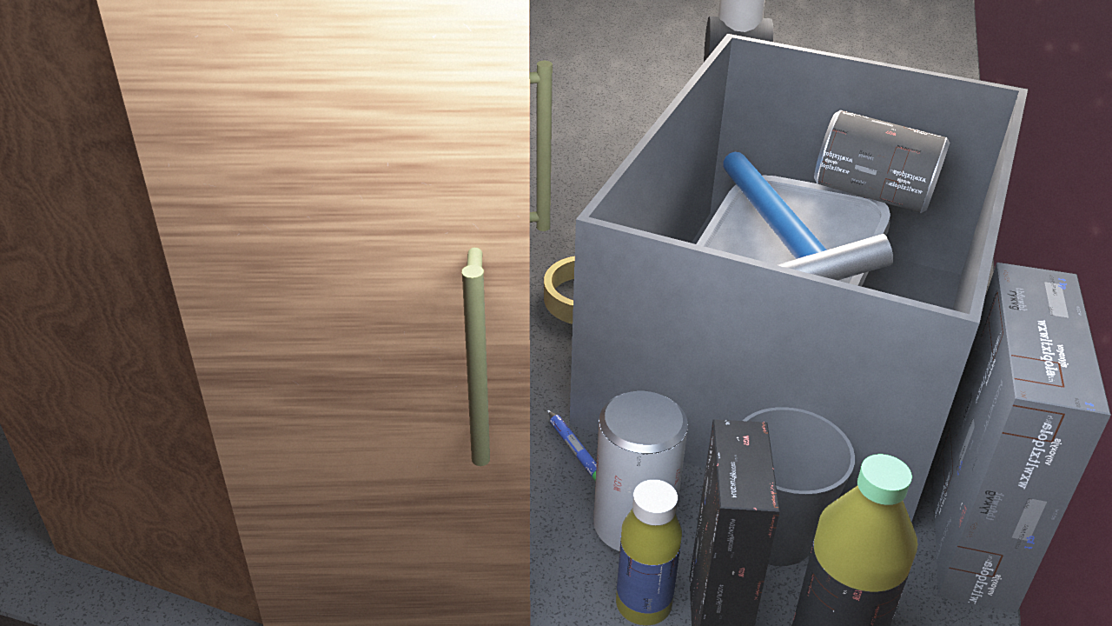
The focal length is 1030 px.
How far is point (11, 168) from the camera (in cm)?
55.8
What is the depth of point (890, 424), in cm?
78.0
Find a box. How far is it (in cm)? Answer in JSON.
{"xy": [734, 525], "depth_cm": 64.1}
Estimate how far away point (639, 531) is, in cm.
71.2
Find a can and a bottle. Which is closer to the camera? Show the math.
Can: pixel (635, 455), depth ~ 74.3 cm
Bottle: pixel (861, 551), depth ~ 64.2 cm
Compare the depths: 64.2 < 74.3
Answer: bottle
